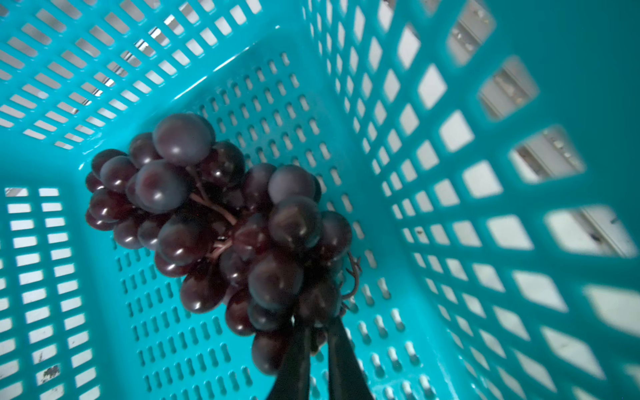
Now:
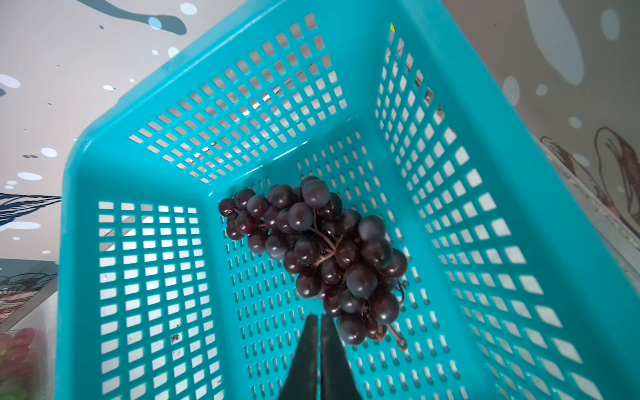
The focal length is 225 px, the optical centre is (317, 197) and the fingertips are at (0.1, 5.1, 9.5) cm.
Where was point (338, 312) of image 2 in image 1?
[248, 329]
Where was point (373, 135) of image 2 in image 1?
[305, 54]
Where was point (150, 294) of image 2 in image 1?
out of view
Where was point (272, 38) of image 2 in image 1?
out of view
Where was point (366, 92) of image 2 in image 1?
out of view
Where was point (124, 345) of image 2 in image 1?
out of view
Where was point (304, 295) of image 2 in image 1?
[194, 310]
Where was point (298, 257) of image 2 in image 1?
[165, 252]
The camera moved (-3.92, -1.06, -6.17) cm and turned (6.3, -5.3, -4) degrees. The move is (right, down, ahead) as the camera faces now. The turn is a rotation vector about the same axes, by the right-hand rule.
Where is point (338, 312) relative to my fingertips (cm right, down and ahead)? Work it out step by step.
In image 1: (248, 329)
Lens distortion: small
Without the rotation = (248, 329) rotated by (-6.3, 5.3, 4) degrees = (256, 356)
Shift in x = 256 - 338 = -82 px
Pixels from centre = 256 - 317 = -61 px
Depth = (focal length * move right - pixels from centre * move ahead) / shift = (225 * (-3.92) - (-61) * (-6.17)) / (-82) = (-882 - 376.37) / (-82) = -1258.37 / (-82) = 15.3 cm
Right of the camera: about 1.4 cm
Down from the camera: about 7.3 cm
From the fingertips = (right, down, depth) - fingertips = (1.4, 7.3, 15.3) - (0.1, 5.1, 9.5) = (1.3, 2.2, 5.8) cm
Between the fingers? no
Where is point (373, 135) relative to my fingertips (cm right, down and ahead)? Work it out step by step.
In image 1: (305, 54)
Lens distortion: small
Without the rotation = (305, 54) rotated by (-6.3, 5.3, 4) degrees = (335, 87)
Shift in y = 87 - 135 = -48 px
Pixels from centre = 87 - 197 = -110 px
Depth = (focal length * move down - pixels from centre * move ahead) / shift = (225 * (-1.06) - (-110) * (-6.17)) / (-48) = (-238.5 - 678.7) / (-48) = -917.2 / (-48) = 19.1 cm
Right of the camera: about 4.8 cm
Down from the camera: about -4.9 cm
From the fingertips = (right, down, depth) - fingertips = (4.8, -4.9, 19.1) - (0.1, 5.1, 9.5) = (4.7, -10.0, 9.6) cm
Between the fingers? no
